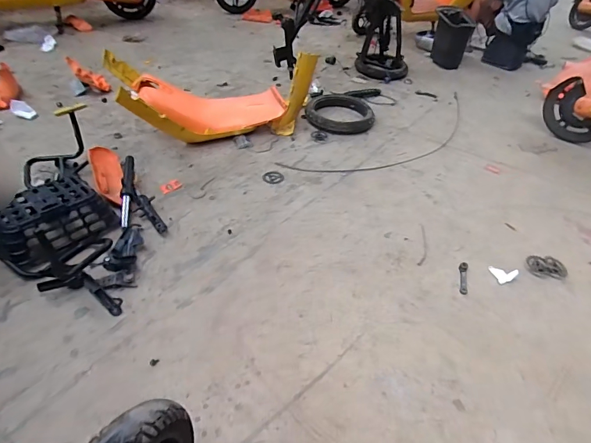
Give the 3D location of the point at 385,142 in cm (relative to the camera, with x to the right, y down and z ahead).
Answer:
(45.1, -39.3, 180.9)

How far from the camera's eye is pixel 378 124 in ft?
6.195

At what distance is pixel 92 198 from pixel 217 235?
0.401 m

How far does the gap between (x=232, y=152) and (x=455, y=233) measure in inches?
40.89

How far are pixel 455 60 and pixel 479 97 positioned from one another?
1.480 feet

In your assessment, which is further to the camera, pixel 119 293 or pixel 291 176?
pixel 291 176

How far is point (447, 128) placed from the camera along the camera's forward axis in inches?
76.41

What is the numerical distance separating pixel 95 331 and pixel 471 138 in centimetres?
184.0

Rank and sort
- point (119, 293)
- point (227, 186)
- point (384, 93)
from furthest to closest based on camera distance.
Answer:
point (384, 93)
point (227, 186)
point (119, 293)

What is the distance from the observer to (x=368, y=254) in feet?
4.094

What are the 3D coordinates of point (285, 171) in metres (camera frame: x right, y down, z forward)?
(-0.035, -0.211, 1.579)

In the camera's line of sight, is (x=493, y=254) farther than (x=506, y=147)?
No

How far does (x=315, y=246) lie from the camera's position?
1.251 m

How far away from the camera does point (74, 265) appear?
1.107m

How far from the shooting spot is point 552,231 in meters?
1.373

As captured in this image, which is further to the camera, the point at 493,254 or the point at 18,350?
the point at 493,254

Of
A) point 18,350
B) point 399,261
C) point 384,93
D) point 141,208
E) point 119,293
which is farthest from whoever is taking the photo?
point 384,93

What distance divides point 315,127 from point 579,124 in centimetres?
138.4

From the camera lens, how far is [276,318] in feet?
3.463

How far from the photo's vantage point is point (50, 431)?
32.68 inches

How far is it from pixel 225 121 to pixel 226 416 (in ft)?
4.338

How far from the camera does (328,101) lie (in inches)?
79.38

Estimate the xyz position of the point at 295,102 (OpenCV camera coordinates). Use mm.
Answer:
(7, -553, 1718)
